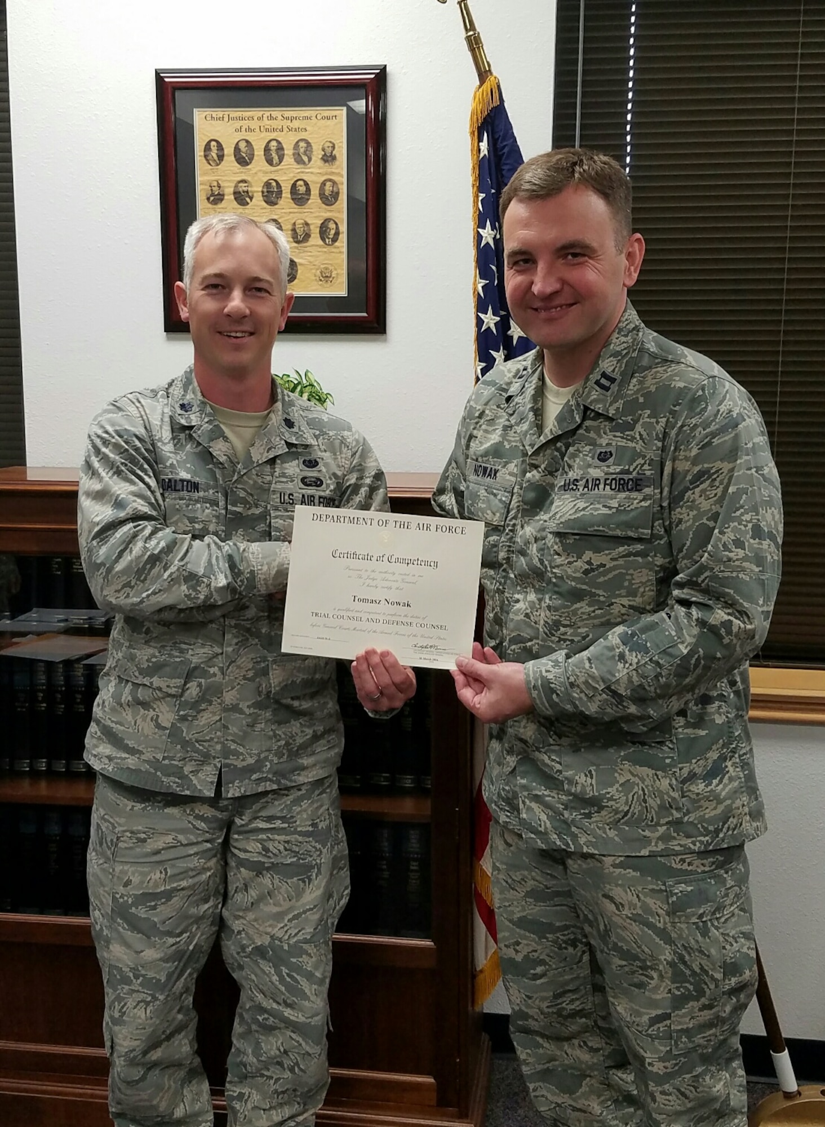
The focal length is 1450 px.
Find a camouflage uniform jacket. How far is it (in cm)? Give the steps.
Position in the image: (622, 593)
Endpoints: (626, 309), (635, 850)
Span in pixels = √((635 - 626)² + (850 - 309)²) = 541 px
Physical span ≈ 75.0 cm
Depth = focal length × physical span / span in pixels = 1450 × 75.0 / 541 = 201.0 cm
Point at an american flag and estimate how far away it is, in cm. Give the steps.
Position in the image: (490, 353)
Endpoints: (483, 1002), (490, 82)
Span in pixels = √((490 - 483)² + (1002 - 82)²) = 920 px
Physical span ≈ 162.0 cm
Depth = focal length × physical span / span in pixels = 1450 × 162.0 / 920 = 255.3 cm
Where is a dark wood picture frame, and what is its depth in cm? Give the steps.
Position in the image: (358, 177)
Endpoints: (198, 71), (385, 319)
Span in pixels = √((385 - 198)² + (319 - 71)²) = 311 px
Physical span ≈ 59.1 cm
Depth = focal length × physical span / span in pixels = 1450 × 59.1 / 311 = 275.5 cm
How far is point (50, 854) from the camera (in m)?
2.593
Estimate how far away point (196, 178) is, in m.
2.773
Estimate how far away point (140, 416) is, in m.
2.226
